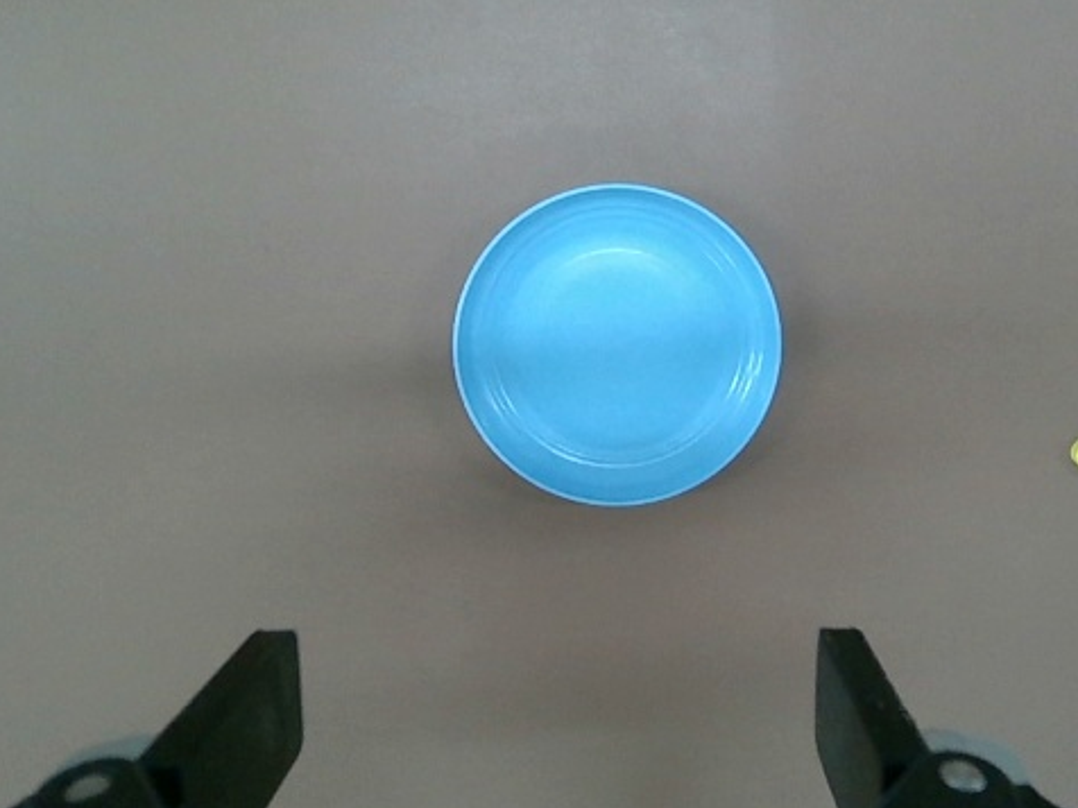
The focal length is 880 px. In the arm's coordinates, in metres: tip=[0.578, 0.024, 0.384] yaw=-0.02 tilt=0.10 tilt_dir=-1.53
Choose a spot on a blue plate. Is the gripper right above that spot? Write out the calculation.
Blue plate: pixel (617, 329)
Where the gripper would land: (596, 303)
Error right in the picture ≈ 0.012 m
Error up in the picture ≈ -0.017 m
Picture right, in the arm's axes = (cos(yaw), sin(yaw)) = (cos(-0.02), sin(-0.02)) = (1.000, -0.020)
Picture up, in the arm's axes = (-sin(yaw), cos(yaw)) = (0.020, 1.000)
Move = error right * picture right + error up * picture up = 0.012 * (1.000, -0.020) + (-0.017) * (0.020, 1.000) = (0.012, -0.017) m
Target = tip + move = (0.578, 0.024) + (0.012, -0.017) = (0.590, 0.007) m
Distance to move = sqrt(0.012^2 + (-0.017)^2) = 0.021 m
Lined up (within 0.02 m)? 0.021 >= 0.02, so no
